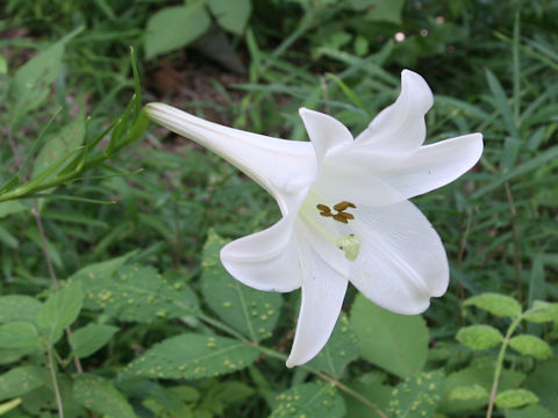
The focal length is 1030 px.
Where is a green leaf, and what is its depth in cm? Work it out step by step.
Location: (192, 358)
Opposite edges: (126, 367), (258, 351)
Size in the image = sqrt((258 - 126)**2 + (367 - 351)**2) = 133 px
Actual size ~ 6.0 cm
Distance = focal length * actual size / size in the image = 1030 * 6.0 / 133 = 46.5 cm
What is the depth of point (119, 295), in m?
0.487
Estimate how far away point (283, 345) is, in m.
0.597
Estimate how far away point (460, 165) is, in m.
0.412
